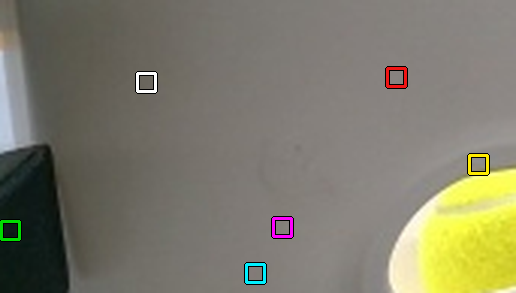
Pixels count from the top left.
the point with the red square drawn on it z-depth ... 8 cm
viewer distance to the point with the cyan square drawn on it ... 9 cm
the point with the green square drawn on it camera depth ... 7 cm
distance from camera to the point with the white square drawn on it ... 8 cm
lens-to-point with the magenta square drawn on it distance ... 9 cm
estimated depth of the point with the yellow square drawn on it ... 9 cm
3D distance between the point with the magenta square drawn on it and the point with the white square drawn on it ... 3 cm
